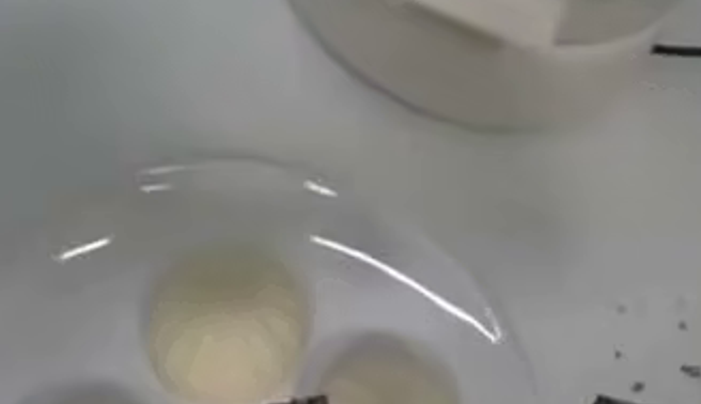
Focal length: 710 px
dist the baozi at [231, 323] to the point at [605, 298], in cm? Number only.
22.5
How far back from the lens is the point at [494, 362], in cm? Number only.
37.0
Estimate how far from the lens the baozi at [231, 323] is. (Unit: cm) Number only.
37.2
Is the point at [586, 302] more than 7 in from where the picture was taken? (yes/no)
yes
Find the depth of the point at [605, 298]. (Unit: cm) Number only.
42.2
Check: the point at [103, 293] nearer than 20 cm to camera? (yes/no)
no
